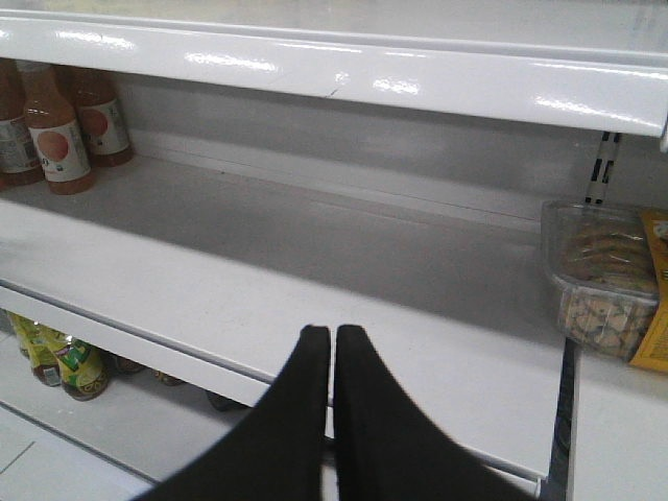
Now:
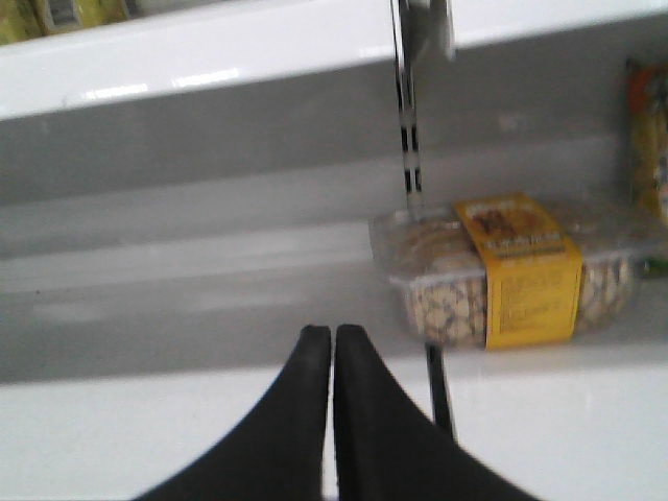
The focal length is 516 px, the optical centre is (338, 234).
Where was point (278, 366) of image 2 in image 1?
[420, 313]
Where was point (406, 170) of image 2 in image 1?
[598, 158]
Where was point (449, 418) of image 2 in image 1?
[572, 413]
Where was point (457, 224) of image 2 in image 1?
[640, 239]
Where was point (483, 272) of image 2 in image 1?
[655, 302]
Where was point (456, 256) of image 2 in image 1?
[631, 274]
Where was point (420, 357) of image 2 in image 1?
[557, 348]
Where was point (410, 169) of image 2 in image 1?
[603, 159]
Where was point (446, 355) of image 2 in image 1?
[584, 355]
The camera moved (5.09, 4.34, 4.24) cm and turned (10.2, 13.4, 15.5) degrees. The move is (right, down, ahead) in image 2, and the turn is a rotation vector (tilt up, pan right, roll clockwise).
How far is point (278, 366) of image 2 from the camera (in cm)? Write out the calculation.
Match in image 1: (420, 313)
Lens distortion: small
Corrected for the turn = (420, 313) rotated by (-10.2, -13.4, -15.5) degrees = (332, 399)
Disparity in x = 332 - 278 = 54 px
Pixels from centre = 332 - 338 = -6 px
Depth = (focal length * move right - pixels from centre * move ahead) / disparity = (516 * 5.09 - (-6) * 4.24) / 54 = (2626.44 - (-25.44)) / 54 = 2651.88 / 54 = 49.1 cm
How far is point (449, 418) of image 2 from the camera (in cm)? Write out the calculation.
Match in image 1: (572, 413)
Lens distortion: small
Corrected for the turn = (572, 413) rotated by (-10.2, -13.4, -15.5) degrees = (499, 448)
Disparity in x = 499 - 449 = 50 px
Pixels from centre = 499 - 338 = 161 px
Depth = (focal length * move right - pixels from centre * move ahead) / disparity = (516 * 5.09 - 161 * 4.24) / 50 = (2626.44 - 682.64) / 50 = 1943.8 / 50 = 38.9 cm
